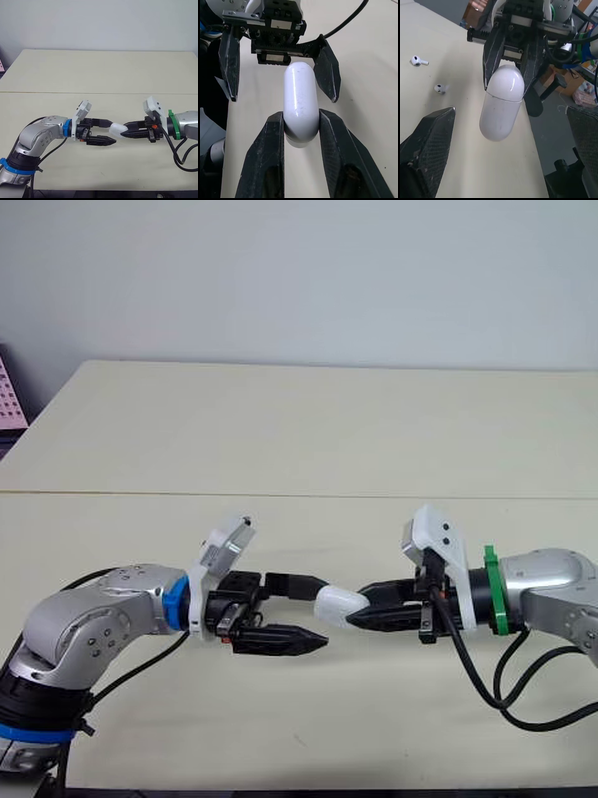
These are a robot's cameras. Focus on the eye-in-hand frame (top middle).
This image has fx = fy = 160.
How far apart are the case at pixel (299,99) and pixel (234,52) in real space, point to point, in millimeters? Digits only.
71

dist pixel (229,40) to pixel (292,145), in millimeters? Digits only.
98

depth of the case at pixel (299,99)
Give it in millimeters. Digits only.
90

which one closer to camera, pixel (234,52) or pixel (298,131)?
pixel (298,131)

